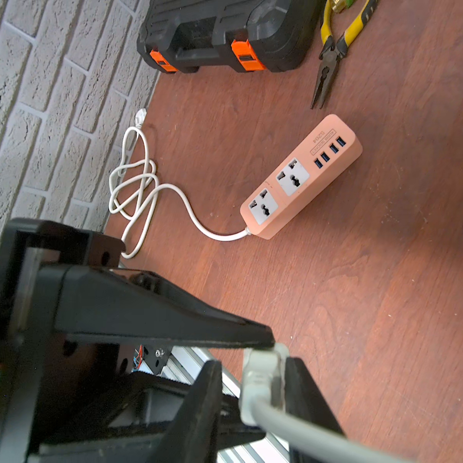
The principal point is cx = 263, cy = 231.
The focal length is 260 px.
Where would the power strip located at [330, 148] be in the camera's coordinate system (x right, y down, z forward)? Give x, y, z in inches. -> (3.2, -3.3, 11.4)
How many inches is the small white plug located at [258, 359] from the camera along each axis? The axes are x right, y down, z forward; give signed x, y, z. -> (0.0, 1.7, 3.6)
